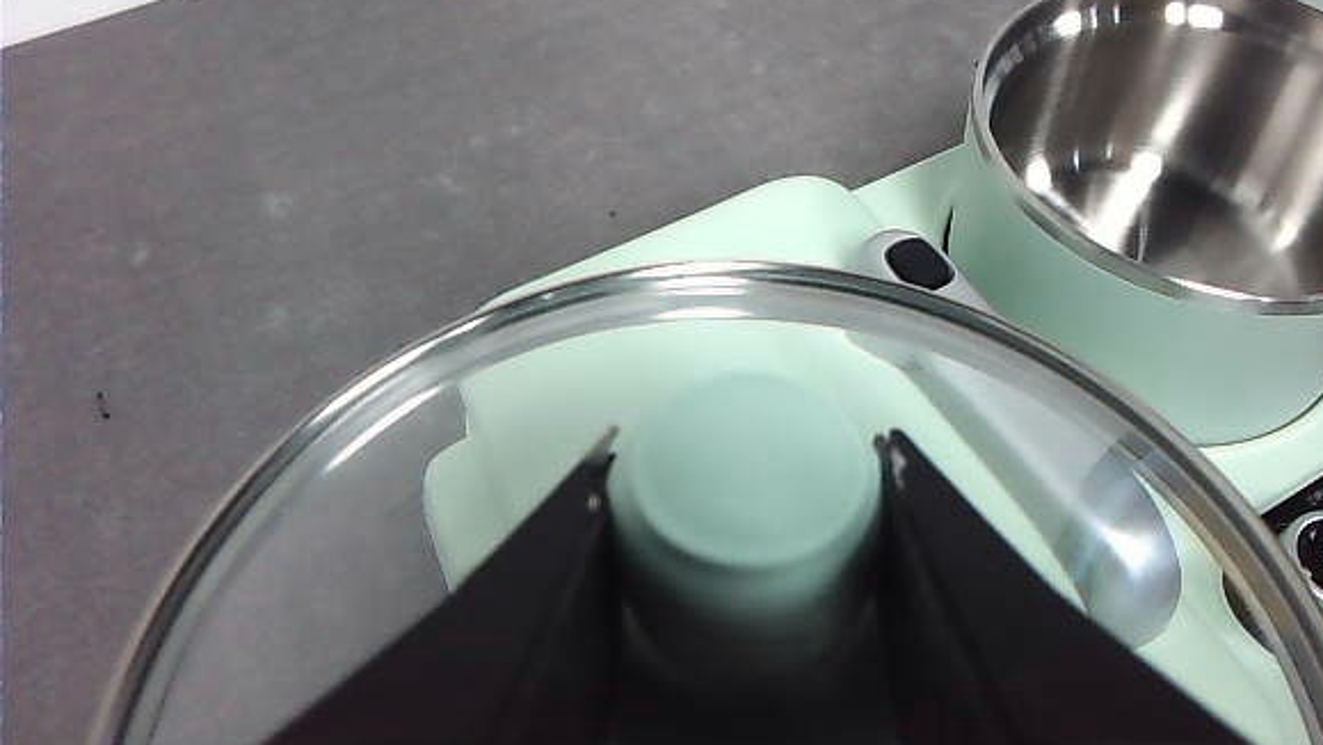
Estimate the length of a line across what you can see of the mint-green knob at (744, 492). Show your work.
True span ≈ 3.1 cm
Edges: (724, 375), (776, 672)
Apparent span = √((776 - 724)² + (672 - 375)²) = 302 px
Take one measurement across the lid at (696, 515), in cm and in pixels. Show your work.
True span ≈ 15.3 cm
Edges: (218, 515), (1253, 515)
Apparent span = 1253 - 218 = 1035 px
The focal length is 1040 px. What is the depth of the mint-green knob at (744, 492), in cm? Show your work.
Depth = focal length · true span / apparent span = 1040 · 3.1 / 302 = 10.7 cm
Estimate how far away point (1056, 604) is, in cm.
8.3
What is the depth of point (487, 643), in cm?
7.9
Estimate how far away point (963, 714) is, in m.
0.077
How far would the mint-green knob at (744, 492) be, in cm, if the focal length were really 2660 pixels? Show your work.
Depth = focal length · true span / apparent span = 2660 · 3.1 / 302 = 27.3 cm
